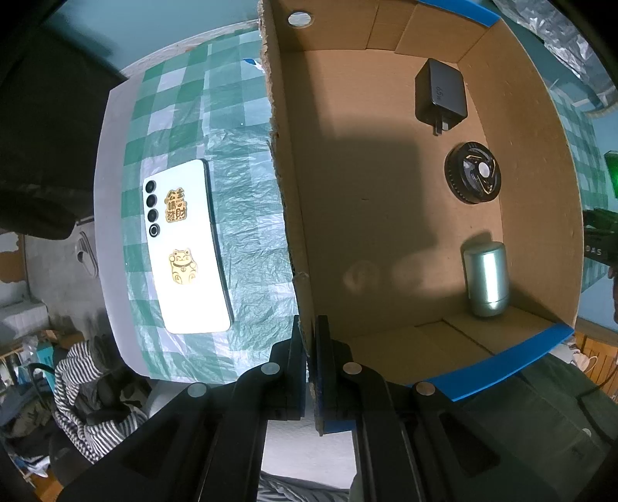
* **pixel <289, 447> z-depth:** 14.9in
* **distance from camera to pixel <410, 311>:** 8.0in
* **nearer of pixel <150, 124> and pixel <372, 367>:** pixel <372, 367>
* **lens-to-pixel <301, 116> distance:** 7.4in
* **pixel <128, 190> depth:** 7.7in
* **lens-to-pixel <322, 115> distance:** 7.4in
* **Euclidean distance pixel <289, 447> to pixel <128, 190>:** 20.5in
